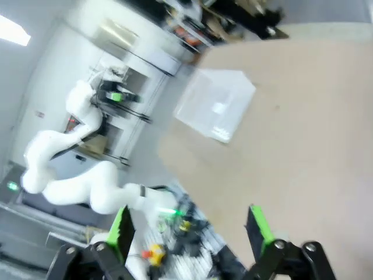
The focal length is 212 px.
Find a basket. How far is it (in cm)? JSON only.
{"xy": [216, 103], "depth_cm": 72.9}
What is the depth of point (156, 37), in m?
3.59
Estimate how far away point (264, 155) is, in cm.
48.2
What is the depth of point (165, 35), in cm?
363.8
